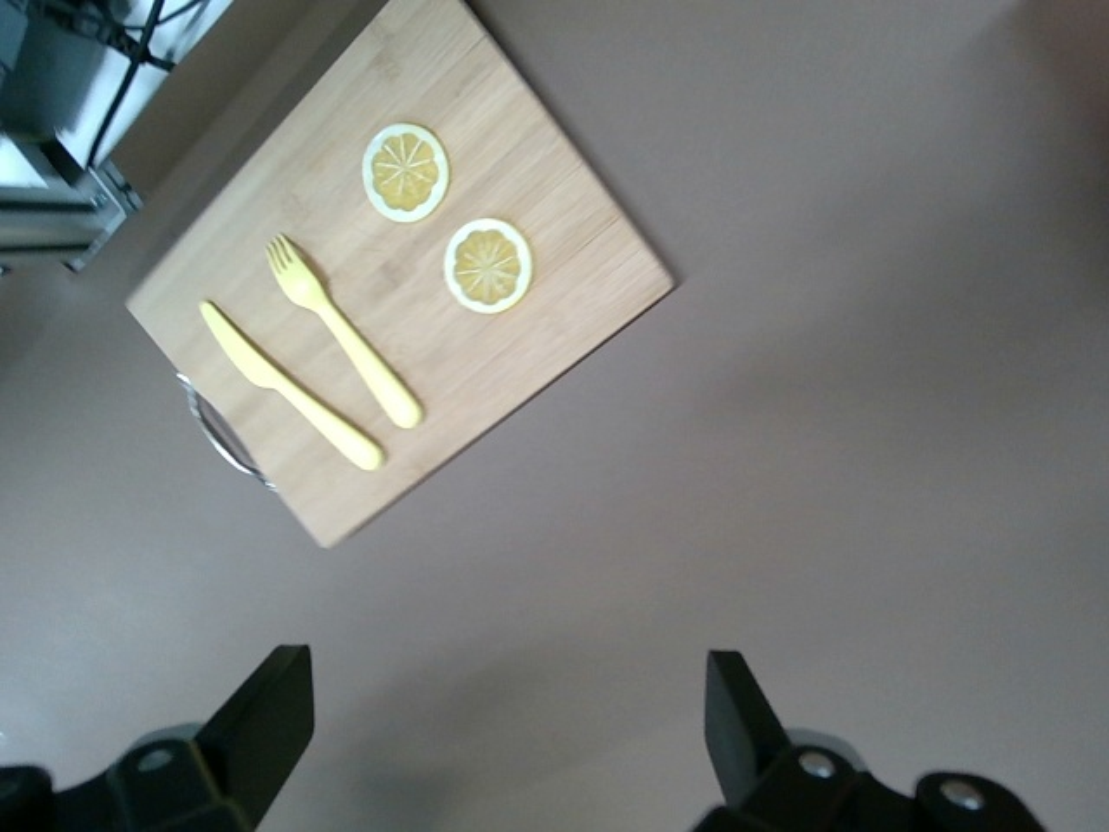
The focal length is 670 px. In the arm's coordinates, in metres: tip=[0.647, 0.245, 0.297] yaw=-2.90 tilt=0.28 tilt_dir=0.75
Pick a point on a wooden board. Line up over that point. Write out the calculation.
Wooden board: pixel (399, 260)
Spot straight below the gripper: (649, 398)
Error right in the image ≈ -0.166 m
Error up in the image ≈ 0.090 m
Image right, in the arm's axes = (cos(yaw), sin(yaw)) = (cos(-2.90), sin(-2.90)) = (-0.971, -0.239)
Image up, in the arm's axes = (-sin(yaw), cos(yaw)) = (0.239, -0.971)
Move = error right * image right + error up * image up = -0.166 * (-0.971, -0.239) + 0.090 * (0.239, -0.971) = (0.183, -0.048) m
New position = tip + move = (0.647, 0.245) + (0.183, -0.048) = (0.830, 0.197) m
Length of the move = sqrt(0.183^2 + (-0.048)^2) = 0.189 m
Already lined up (within 0.02 m)? 0.189 >= 0.02, so no
